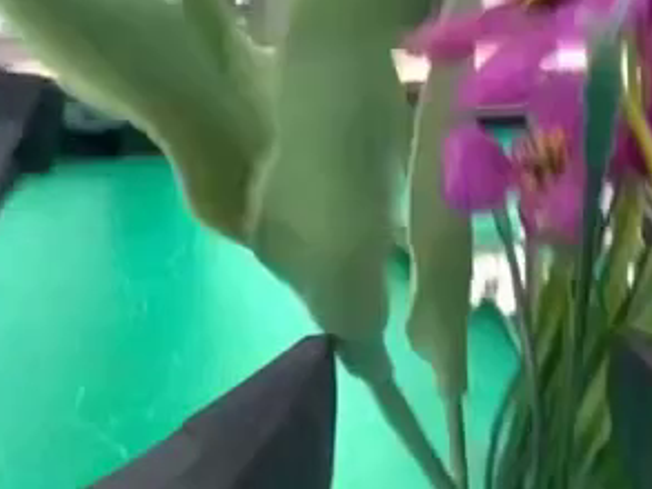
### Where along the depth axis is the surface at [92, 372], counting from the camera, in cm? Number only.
43.4

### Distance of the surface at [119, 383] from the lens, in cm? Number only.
42.4

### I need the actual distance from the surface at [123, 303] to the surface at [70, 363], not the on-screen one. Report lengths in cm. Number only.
5.7

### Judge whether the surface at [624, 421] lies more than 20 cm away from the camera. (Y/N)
N

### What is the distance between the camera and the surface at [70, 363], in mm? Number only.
440

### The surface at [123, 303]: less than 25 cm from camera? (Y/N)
N

